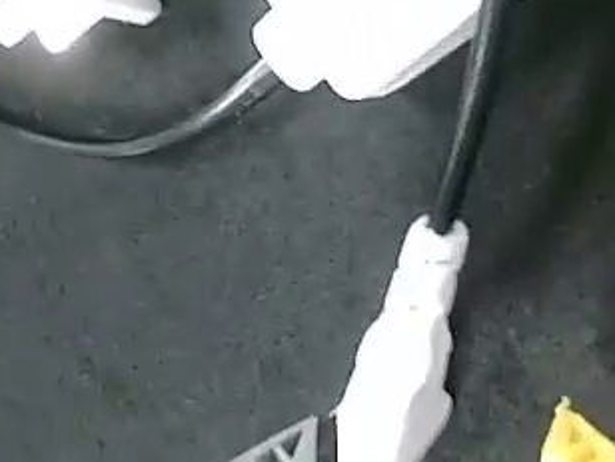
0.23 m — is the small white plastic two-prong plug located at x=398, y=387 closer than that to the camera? Yes
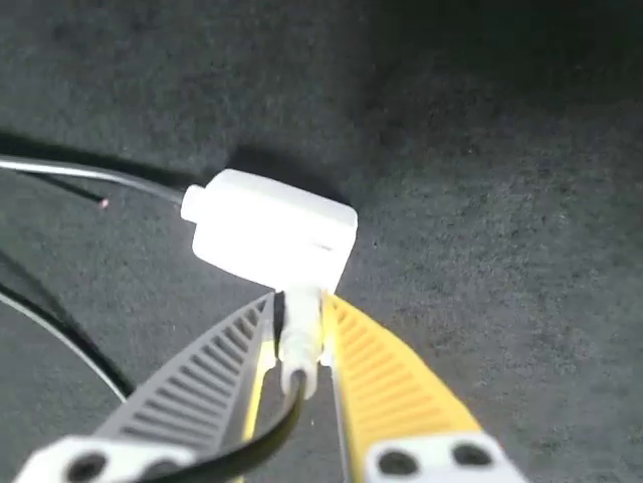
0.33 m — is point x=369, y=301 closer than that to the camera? Yes
